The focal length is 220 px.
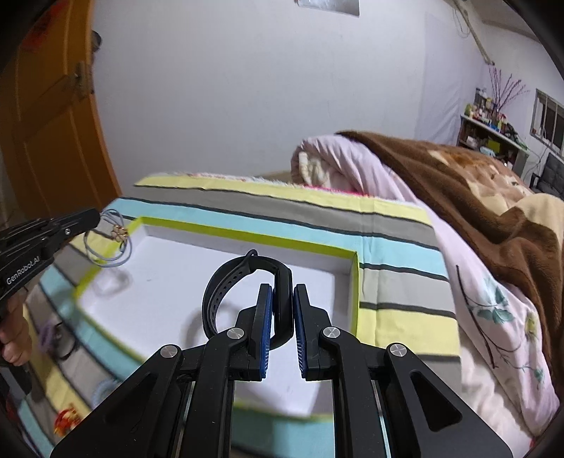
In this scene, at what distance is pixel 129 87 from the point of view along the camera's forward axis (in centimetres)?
75.1

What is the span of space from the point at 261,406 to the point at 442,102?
84.34 inches

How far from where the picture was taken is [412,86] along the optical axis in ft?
3.519

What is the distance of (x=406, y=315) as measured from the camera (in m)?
0.173

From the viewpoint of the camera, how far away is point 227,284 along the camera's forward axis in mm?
138

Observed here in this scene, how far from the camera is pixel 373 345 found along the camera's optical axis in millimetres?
157

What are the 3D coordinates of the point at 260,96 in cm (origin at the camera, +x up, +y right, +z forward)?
(76.9, -11.1, 100.4)

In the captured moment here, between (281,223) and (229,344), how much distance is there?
0.727 ft

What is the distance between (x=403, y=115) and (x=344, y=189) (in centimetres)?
129.9

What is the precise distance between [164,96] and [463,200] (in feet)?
4.412

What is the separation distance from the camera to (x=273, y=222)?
0.934ft

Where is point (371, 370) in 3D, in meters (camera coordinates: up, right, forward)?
(-0.047, 0.032, 0.061)

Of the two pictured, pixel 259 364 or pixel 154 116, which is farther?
pixel 154 116

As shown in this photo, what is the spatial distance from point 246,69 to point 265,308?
1.217 m

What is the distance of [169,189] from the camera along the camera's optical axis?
0.369m

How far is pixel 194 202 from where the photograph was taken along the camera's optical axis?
32.9 centimetres

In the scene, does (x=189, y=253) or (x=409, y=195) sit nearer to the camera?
(x=189, y=253)

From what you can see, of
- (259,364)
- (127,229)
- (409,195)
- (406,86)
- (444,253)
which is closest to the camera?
(259,364)

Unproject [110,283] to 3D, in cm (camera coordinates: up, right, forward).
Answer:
(-5.8, -21.0, 20.4)

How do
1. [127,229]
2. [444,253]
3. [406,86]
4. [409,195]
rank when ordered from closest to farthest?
[127,229]
[444,253]
[409,195]
[406,86]

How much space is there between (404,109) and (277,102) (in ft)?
3.146

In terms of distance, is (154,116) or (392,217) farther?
(154,116)

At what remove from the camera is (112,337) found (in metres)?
0.152
